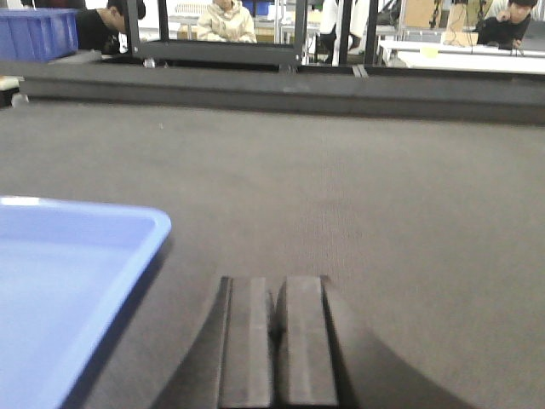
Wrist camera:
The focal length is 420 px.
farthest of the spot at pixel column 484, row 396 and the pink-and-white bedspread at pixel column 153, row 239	pink-and-white bedspread not found
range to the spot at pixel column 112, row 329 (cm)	33.1
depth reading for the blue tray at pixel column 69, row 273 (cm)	39.0
